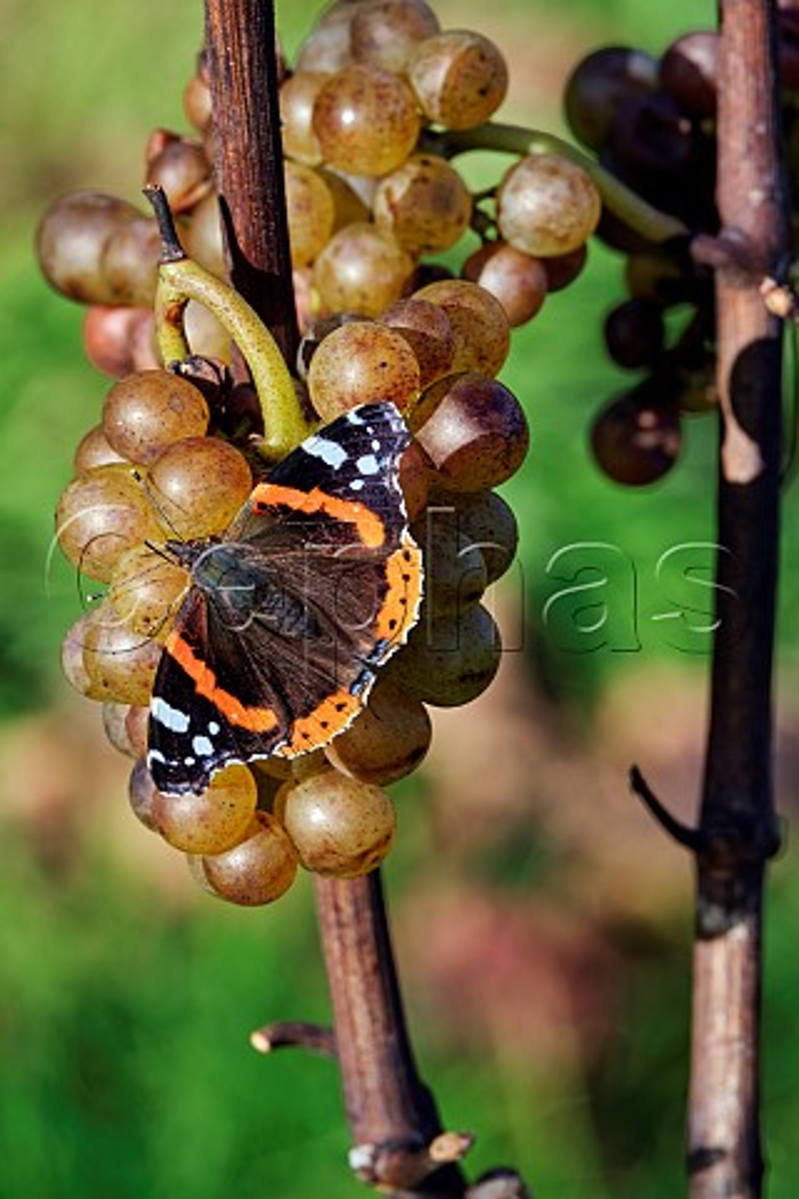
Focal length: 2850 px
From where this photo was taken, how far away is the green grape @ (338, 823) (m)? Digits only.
0.358
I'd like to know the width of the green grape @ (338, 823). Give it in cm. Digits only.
1.5
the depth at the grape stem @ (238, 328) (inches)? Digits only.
13.8
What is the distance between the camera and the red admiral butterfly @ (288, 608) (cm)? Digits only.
38.5
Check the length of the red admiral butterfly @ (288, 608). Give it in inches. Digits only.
2.2
